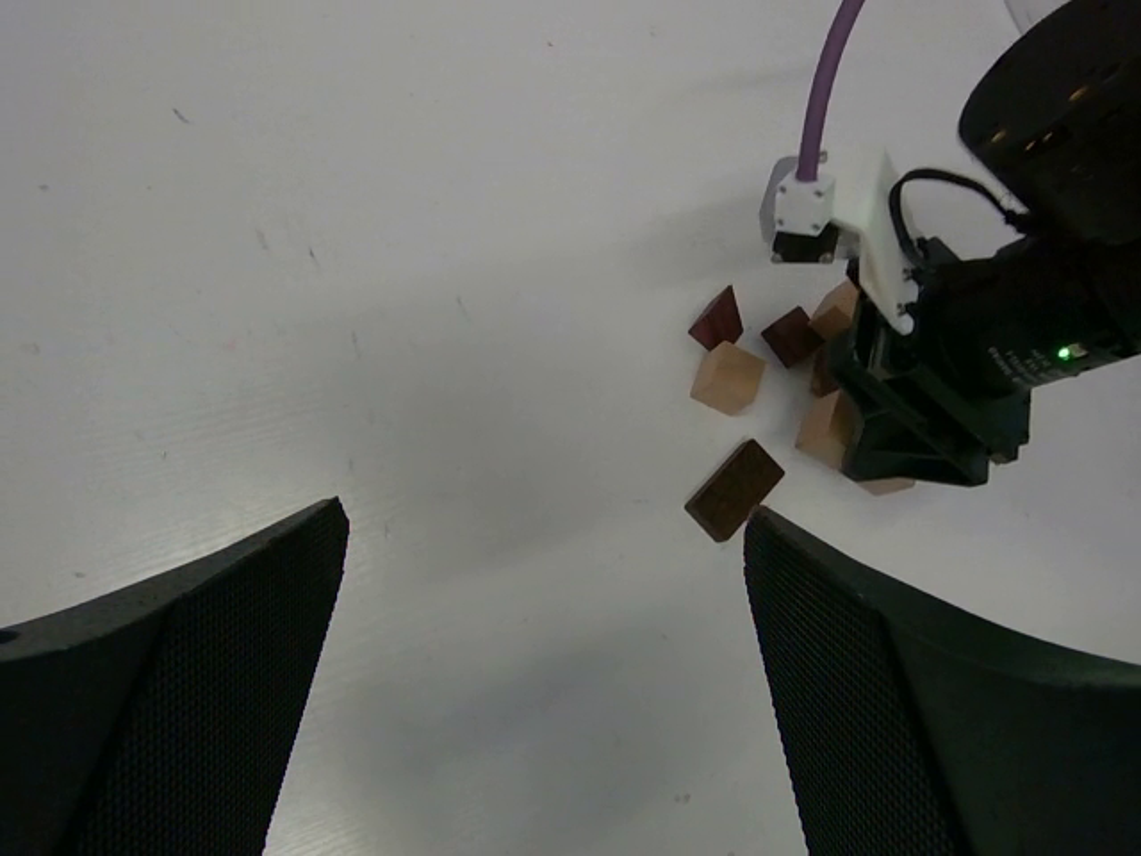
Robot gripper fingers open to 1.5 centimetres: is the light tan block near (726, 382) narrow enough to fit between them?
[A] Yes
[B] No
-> [B] No
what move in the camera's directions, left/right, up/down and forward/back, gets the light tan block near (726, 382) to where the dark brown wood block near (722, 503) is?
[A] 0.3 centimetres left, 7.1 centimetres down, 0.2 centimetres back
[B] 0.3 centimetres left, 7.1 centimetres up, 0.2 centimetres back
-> [A] 0.3 centimetres left, 7.1 centimetres down, 0.2 centimetres back
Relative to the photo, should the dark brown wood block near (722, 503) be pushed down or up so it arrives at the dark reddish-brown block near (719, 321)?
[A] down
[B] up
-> [B] up
